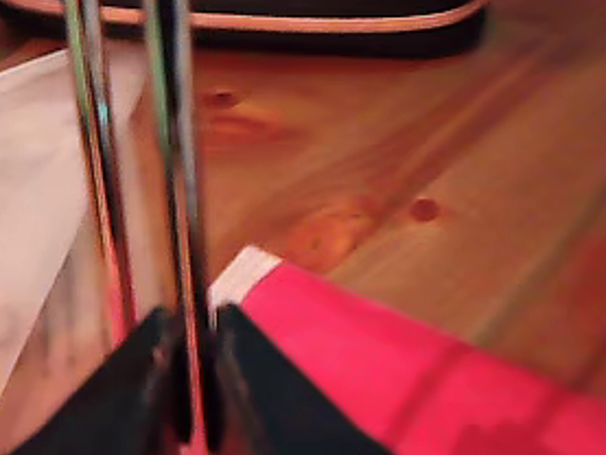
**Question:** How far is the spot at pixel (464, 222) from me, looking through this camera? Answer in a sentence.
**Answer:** The spot at pixel (464, 222) sits about 34.3cm away.

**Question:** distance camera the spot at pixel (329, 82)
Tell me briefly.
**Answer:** Around 42.3cm.

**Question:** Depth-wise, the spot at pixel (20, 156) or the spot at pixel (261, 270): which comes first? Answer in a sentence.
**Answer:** The spot at pixel (261, 270) is closest.

